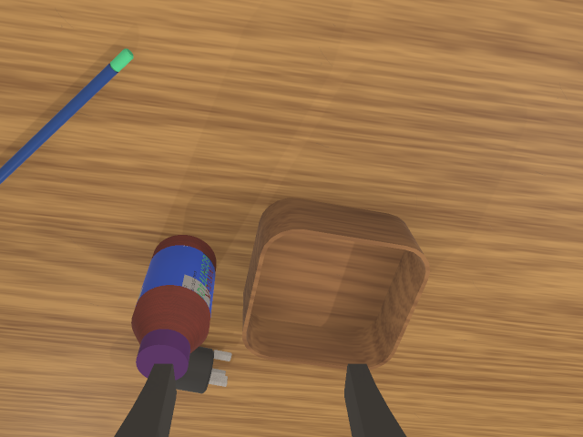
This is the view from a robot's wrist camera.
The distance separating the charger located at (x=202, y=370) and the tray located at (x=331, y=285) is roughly 12.5cm.
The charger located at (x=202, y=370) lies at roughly 37.2cm from the camera.
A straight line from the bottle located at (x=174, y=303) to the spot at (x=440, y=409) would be 31.1cm long.
